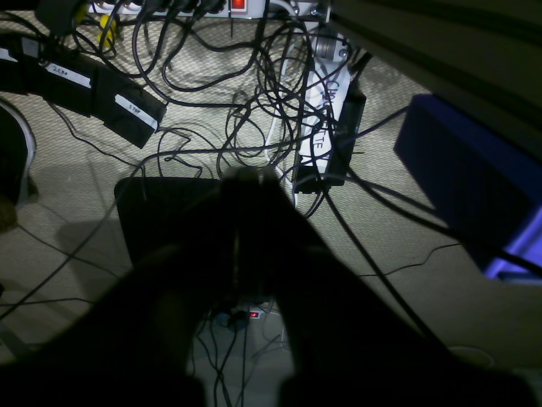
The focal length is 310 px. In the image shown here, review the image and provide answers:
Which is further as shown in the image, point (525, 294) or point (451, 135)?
point (525, 294)

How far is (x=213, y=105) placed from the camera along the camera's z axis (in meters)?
0.627

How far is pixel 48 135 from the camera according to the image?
2.162 feet

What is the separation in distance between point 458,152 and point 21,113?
0.808m

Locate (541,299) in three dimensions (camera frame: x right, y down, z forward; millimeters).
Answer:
(882, 315, 1051)

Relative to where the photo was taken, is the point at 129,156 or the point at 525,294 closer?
the point at 129,156

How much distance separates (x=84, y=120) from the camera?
637mm

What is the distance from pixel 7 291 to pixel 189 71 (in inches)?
38.53

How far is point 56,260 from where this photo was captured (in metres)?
0.877

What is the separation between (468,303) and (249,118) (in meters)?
0.963

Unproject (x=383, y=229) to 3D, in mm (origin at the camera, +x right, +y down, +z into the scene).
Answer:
(309, 71, 873)

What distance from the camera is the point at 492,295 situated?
3.405 ft

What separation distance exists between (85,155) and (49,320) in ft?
2.429

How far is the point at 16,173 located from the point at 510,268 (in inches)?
35.12

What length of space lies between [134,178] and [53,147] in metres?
0.194

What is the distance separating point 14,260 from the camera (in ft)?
2.868

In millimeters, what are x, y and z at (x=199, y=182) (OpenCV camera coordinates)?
(-171, -49, 714)

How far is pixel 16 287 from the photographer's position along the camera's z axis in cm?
94.3

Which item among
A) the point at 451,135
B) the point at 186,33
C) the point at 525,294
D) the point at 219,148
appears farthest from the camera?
the point at 525,294

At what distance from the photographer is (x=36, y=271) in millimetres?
903

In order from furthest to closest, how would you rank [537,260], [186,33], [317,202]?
1. [317,202]
2. [186,33]
3. [537,260]

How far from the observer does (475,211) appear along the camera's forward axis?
144 mm
